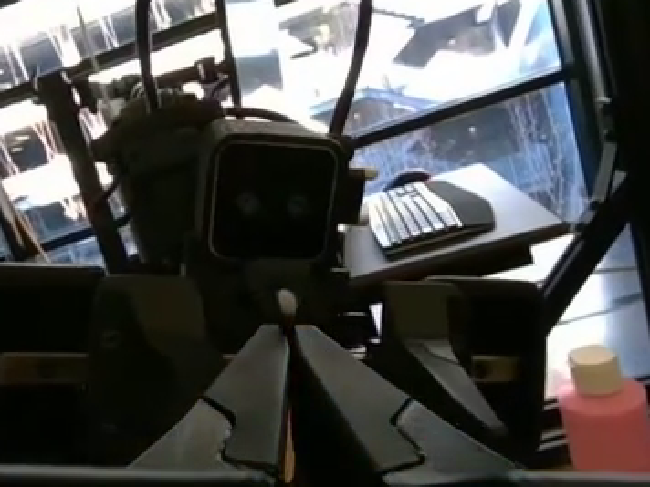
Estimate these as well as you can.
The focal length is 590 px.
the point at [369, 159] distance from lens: 130.3 in.
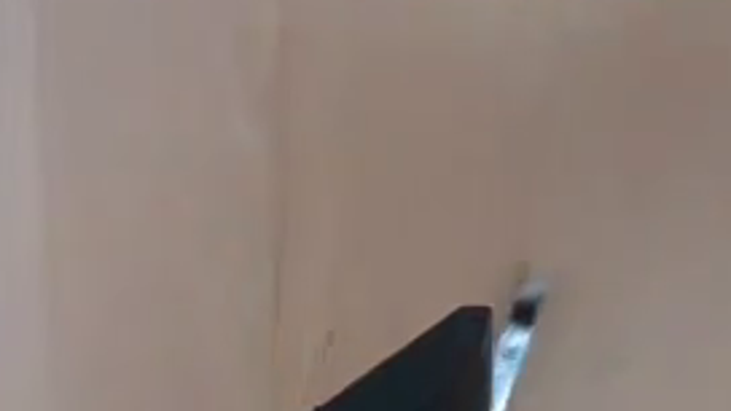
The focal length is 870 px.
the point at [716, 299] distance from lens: 5.7 in.
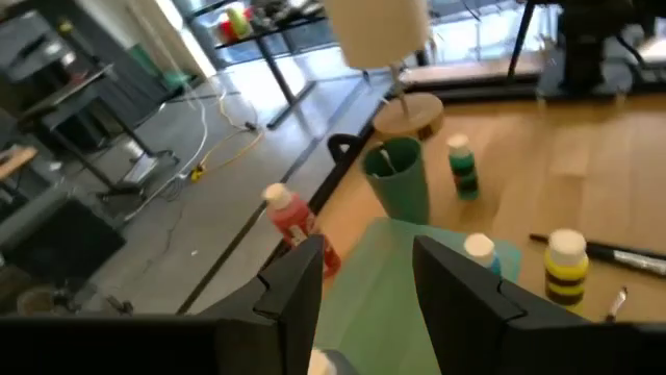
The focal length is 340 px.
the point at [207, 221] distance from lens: 91.0 in.
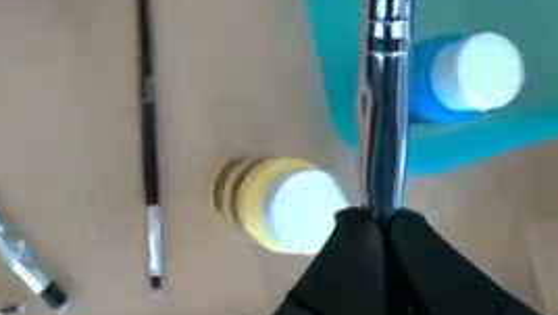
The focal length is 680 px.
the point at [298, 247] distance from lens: 8.6 in.
